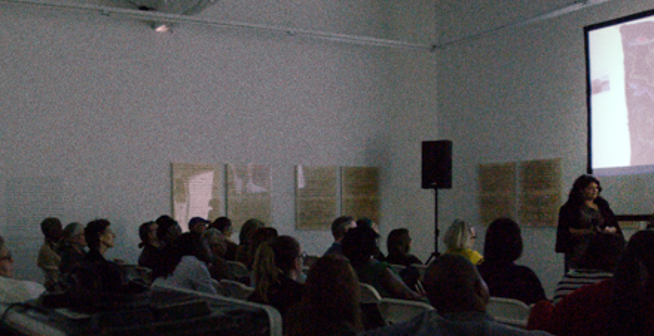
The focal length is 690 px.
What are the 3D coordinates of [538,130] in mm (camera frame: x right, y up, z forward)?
(2462, 426, 8558)

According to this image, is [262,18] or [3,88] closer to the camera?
[3,88]

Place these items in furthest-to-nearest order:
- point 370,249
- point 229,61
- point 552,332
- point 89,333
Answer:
point 229,61
point 370,249
point 552,332
point 89,333

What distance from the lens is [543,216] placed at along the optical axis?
839cm

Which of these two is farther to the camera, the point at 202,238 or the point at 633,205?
the point at 633,205

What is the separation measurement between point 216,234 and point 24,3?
3.39m

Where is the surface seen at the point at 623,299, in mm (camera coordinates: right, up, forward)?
(971, -440, 2385)

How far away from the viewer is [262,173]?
868 cm

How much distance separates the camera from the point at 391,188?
977cm

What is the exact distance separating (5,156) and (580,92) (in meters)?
6.31

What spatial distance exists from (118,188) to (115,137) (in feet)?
1.88

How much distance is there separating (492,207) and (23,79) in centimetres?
579

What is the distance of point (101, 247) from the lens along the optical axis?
18.8 ft

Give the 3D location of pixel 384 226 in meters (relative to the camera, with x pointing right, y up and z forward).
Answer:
(0.77, -0.83, 9.75)

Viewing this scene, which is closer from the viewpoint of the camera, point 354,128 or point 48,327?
point 48,327

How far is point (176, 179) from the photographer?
26.4ft

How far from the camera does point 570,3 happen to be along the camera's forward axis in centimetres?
762

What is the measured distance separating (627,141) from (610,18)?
138 cm

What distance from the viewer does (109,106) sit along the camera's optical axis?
7700mm

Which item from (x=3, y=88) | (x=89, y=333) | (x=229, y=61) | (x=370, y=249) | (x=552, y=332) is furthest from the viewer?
(x=229, y=61)

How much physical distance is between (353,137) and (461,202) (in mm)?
1684

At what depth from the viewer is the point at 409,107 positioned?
9.97 meters

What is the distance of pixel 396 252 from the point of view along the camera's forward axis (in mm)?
5300
